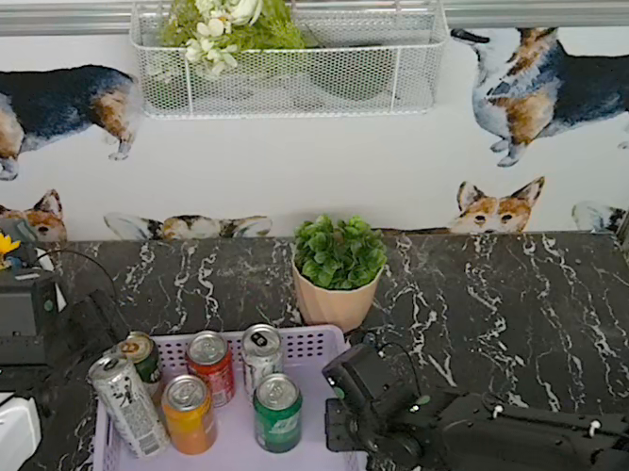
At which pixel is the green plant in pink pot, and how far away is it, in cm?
(338, 264), 101.9 cm
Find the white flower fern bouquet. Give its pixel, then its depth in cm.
(233, 8), 78.9 cm
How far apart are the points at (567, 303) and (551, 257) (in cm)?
10.6
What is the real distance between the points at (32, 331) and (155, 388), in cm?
31.3
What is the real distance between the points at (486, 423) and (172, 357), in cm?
51.7
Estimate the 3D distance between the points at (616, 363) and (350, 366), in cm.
55.9
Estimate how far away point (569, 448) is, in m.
0.545
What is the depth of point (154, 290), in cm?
117.4
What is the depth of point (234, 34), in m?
0.826
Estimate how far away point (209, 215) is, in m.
1.247
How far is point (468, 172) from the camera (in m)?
1.176
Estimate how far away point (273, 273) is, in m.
1.199
